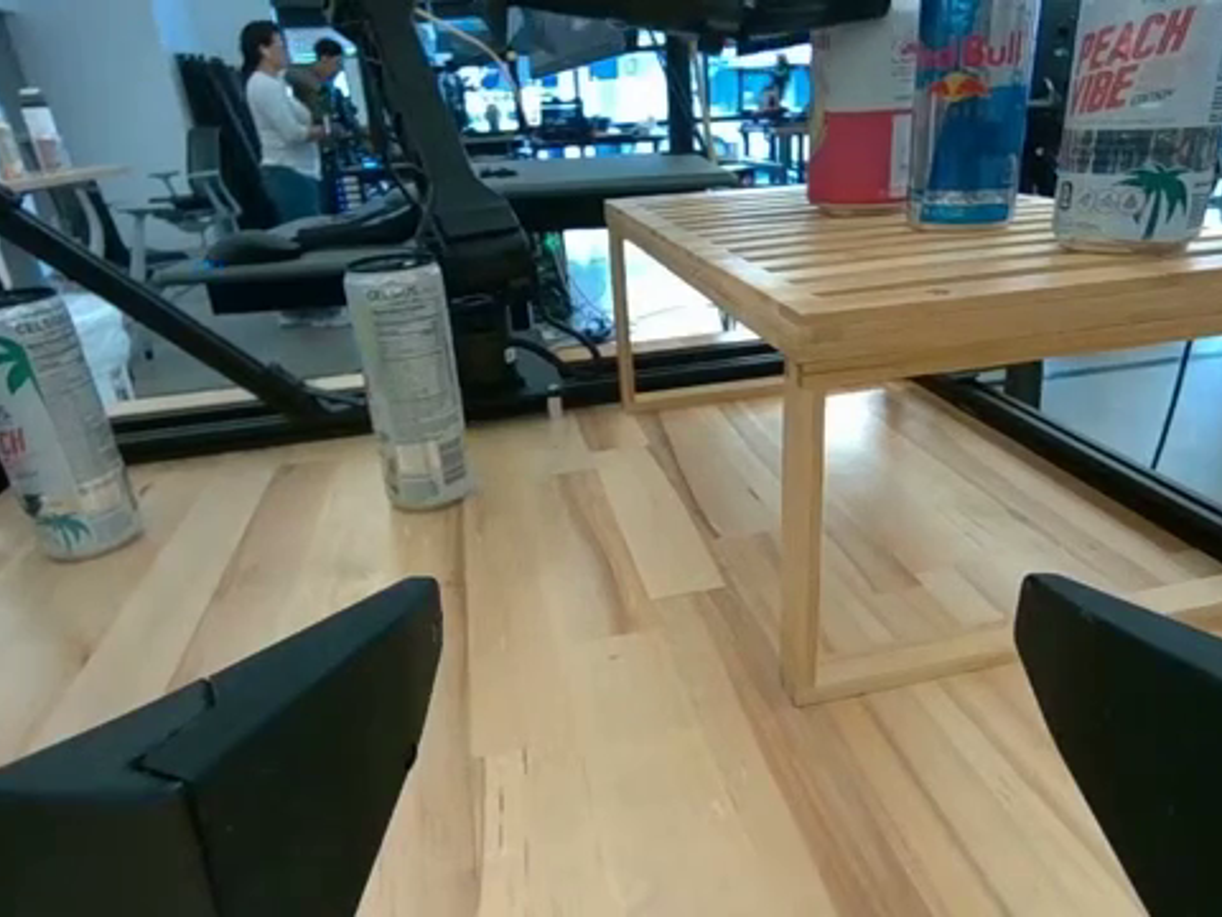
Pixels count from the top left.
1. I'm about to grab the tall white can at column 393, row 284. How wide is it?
5.4 cm
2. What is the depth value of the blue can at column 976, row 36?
37.1 cm
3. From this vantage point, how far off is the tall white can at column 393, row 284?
47.6 cm
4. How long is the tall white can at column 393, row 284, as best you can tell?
15.8 cm
